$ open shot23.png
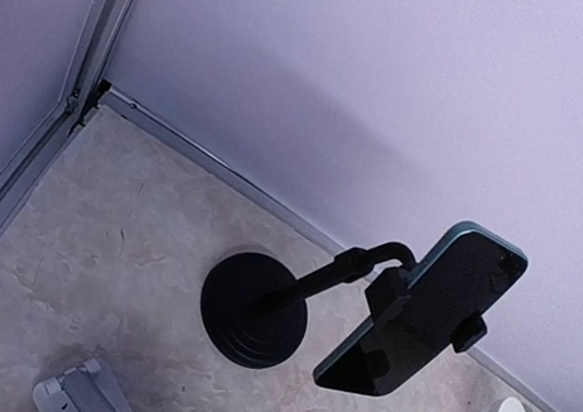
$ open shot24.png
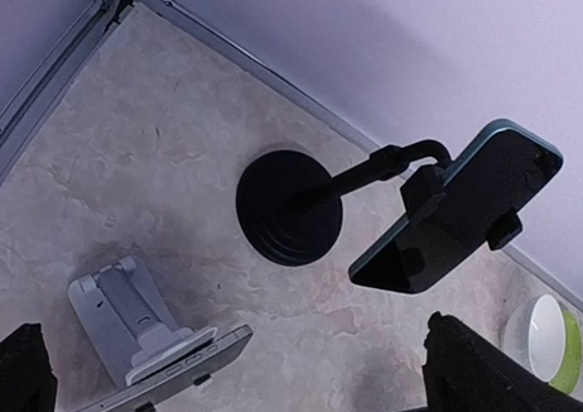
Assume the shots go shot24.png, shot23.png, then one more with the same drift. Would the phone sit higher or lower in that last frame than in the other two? lower
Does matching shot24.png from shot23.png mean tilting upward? no
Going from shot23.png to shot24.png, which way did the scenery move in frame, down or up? up
